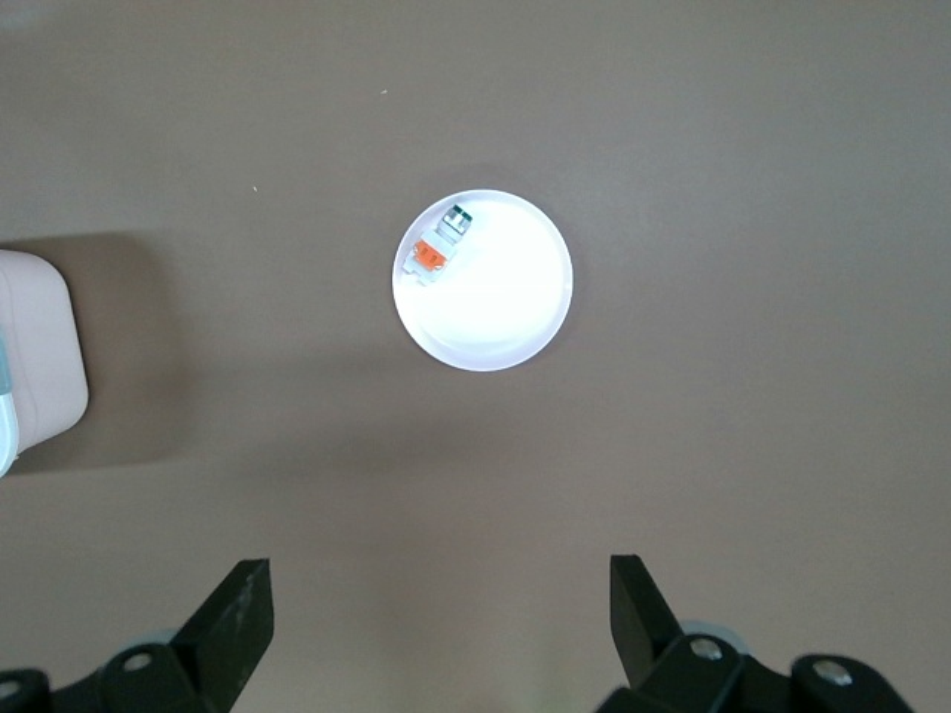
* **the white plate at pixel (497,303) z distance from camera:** 60.0 cm
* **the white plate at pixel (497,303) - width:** 18.2 cm
